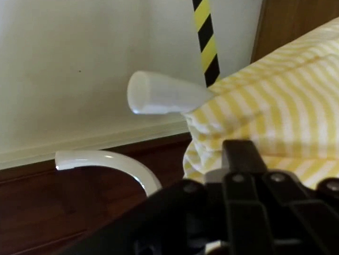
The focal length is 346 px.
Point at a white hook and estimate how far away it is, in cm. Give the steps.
Pixel: (166, 93)
Endpoints: (170, 76), (170, 113)
Size in pixels = 113 − 76 = 37 px
True size ≈ 1.6 cm
Depth = focal length × true size ÷ size in pixels = 346 × 1.6 ÷ 37 = 15.0 cm
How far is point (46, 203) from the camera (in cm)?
125.7
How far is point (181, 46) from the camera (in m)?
1.73
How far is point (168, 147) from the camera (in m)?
1.73
